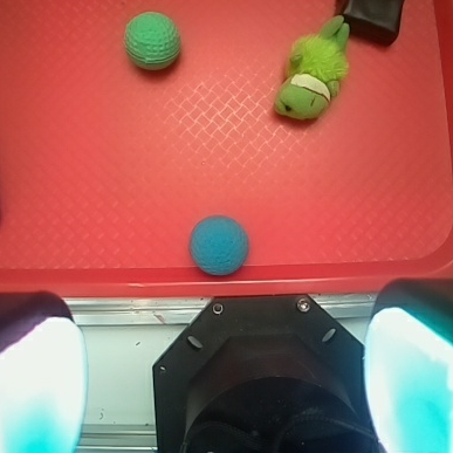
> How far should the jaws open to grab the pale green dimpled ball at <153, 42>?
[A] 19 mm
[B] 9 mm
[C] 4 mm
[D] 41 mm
D
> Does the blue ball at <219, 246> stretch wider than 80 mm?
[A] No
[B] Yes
A
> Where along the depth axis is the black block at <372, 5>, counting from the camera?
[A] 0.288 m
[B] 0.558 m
A
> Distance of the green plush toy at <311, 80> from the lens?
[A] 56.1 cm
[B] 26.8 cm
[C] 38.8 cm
B
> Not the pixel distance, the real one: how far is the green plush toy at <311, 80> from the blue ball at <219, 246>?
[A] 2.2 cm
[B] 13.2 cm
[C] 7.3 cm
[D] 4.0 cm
B
